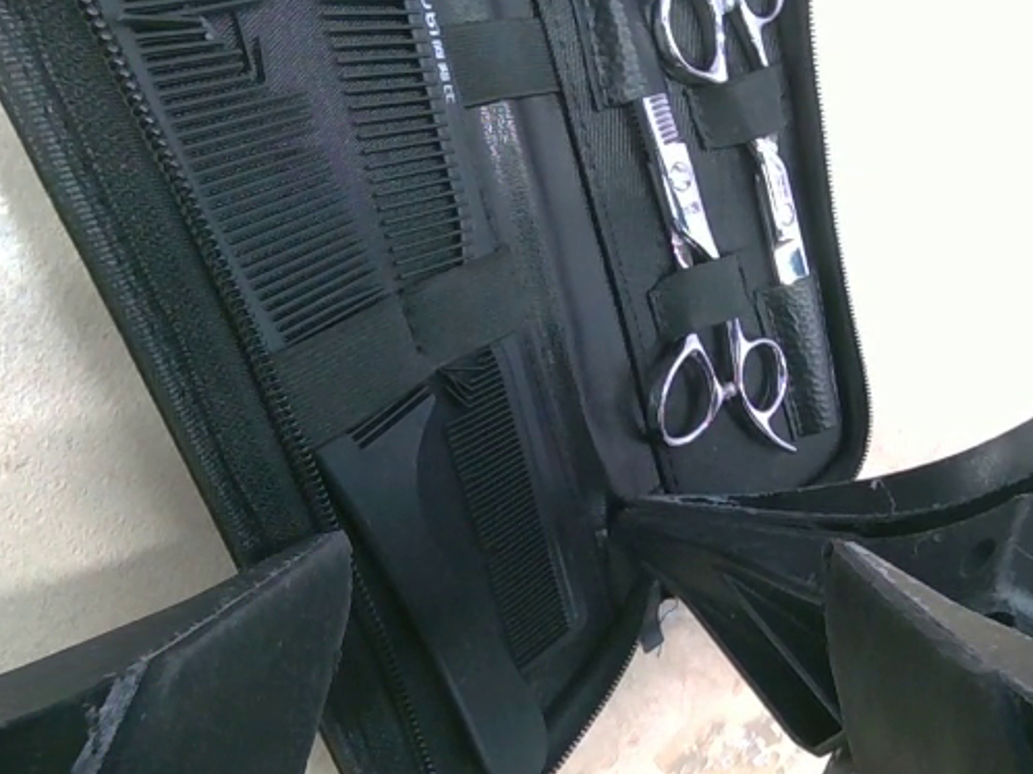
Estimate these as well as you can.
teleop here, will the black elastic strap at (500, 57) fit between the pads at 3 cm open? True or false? True
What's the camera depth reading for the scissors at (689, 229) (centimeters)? Around 23.0 cm.
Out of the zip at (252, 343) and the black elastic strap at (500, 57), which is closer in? The zip, I think.
